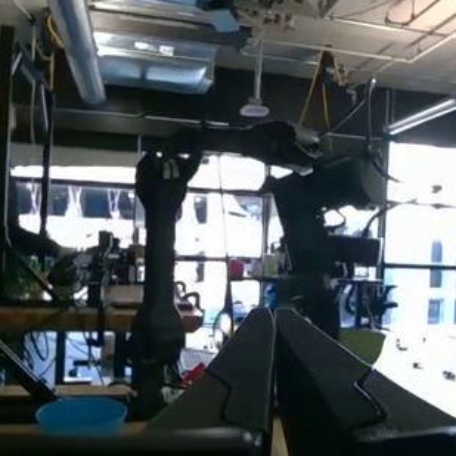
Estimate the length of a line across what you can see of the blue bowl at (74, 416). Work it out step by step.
Physical span: about 11.6 cm
Opposite edges: (36, 416), (124, 416)
Span in the image = 124 - 36 = 88 px
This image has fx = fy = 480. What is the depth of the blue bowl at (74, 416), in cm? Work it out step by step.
Depth = focal length * physical span / span in the image = 480 * 11.6 / 88 = 63.3 cm
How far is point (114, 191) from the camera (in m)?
4.82
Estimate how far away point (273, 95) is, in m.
5.04
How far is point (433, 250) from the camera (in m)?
5.12
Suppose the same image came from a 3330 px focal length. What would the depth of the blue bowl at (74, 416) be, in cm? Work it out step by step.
Depth = focal length * physical span / span in the image = 3330 * 11.6 / 88 = 439.0 cm
